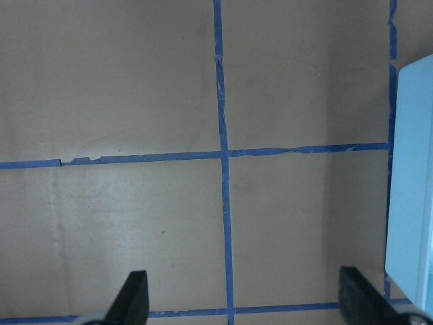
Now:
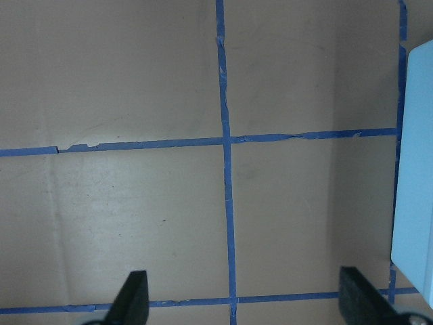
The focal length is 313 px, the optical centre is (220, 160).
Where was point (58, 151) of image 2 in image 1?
[61, 164]
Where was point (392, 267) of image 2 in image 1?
[386, 278]
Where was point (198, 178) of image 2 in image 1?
[197, 190]
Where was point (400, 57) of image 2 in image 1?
[391, 75]
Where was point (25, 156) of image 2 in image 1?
[29, 169]
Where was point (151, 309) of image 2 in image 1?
[150, 319]
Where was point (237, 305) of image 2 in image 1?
[235, 315]
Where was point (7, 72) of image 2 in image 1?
[14, 88]
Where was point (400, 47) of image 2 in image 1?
[391, 65]
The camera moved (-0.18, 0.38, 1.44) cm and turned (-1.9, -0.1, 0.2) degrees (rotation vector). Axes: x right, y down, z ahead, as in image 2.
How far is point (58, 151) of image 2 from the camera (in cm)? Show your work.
Same point in image 1: (61, 164)
Lens distortion: small
Corrected for the turn = (61, 164) rotated by (1.9, 0.1, -0.2) degrees = (62, 154)
Disparity in x = 62 - 58 = 4 px, too small to triangulate
Depth ≈ 42.9 cm
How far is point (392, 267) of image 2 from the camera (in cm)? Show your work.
Same point in image 1: (386, 278)
Lens distortion: small
Corrected for the turn = (386, 278) rotated by (1.9, 0.1, -0.2) degrees = (385, 266)
Disparity in x = 385 - 392 = -7 px, too small to triangulate
Depth ≈ 46.2 cm
